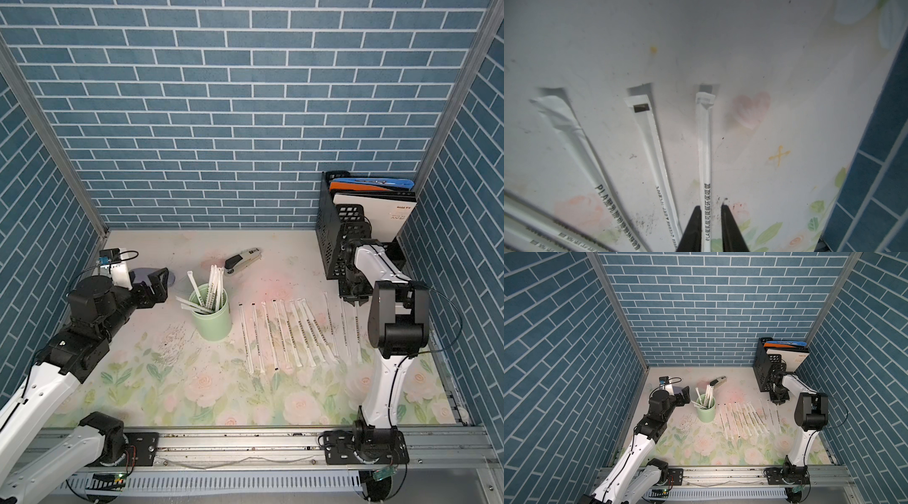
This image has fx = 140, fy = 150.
(1) how much do we translate the arm in the plane at right angles to the fingers to target the straws located at (x=704, y=152)
Answer in millimeters.
Solution: 4 millimetres to the left; 11 millimetres up
(2) what's the forward distance to the straws located at (x=704, y=152) from the fingertips along the approach axis
(A) 26 millimetres
(B) 47 millimetres
Solution: B
